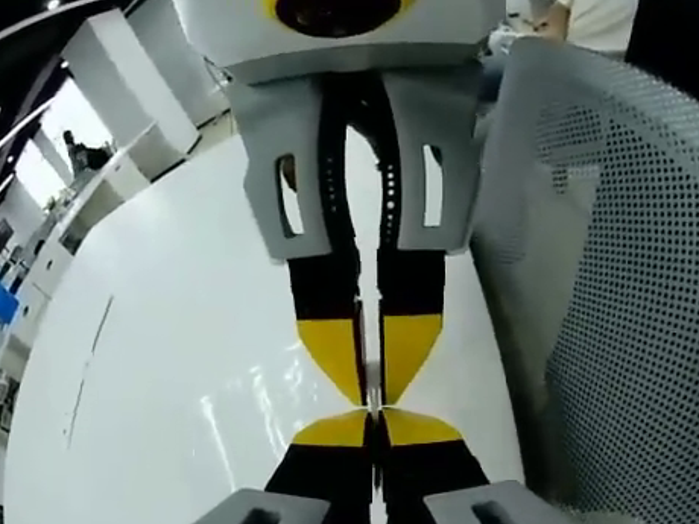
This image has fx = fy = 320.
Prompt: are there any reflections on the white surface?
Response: yes, there are some bright streaks of glare on its shiny surface.

Prompt: what is distance of the surface at (497, 220) to the camera
Response: Around 8.7 in.

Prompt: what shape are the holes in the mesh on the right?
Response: they're small and round, like dots.

Prompt: I want to know how far the surface at (336, 248) is from the camera.
Response: Around 4.3 in.

Prompt: please estimate depth for the white table @ (163, 398)
Response: Around 11.1 in.

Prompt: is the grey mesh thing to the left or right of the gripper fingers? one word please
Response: right

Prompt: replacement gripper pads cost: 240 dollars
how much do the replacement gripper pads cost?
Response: they cost 240 dollars.

